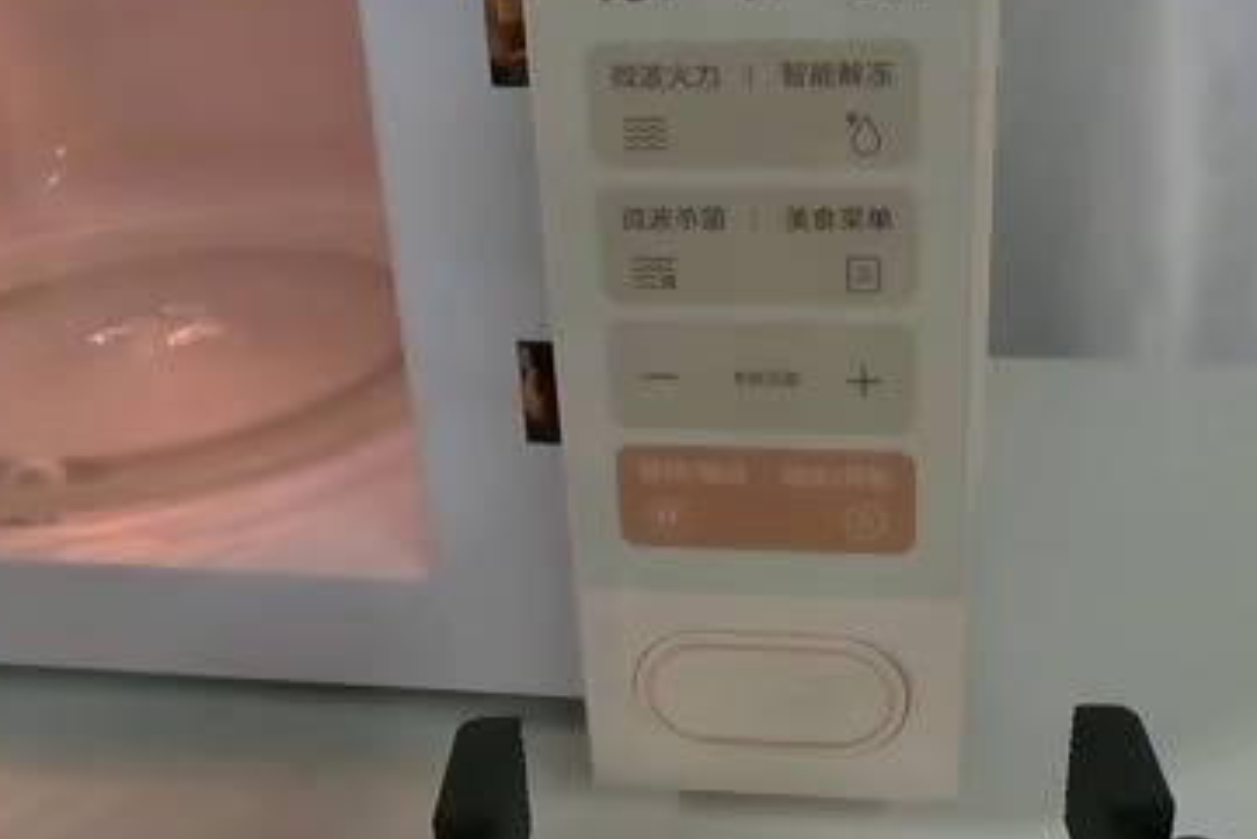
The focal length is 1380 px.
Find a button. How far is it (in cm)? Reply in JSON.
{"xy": [715, 687], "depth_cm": 29.1}
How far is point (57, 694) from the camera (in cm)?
35.8
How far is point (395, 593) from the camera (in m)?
0.32
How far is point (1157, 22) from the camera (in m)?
0.58
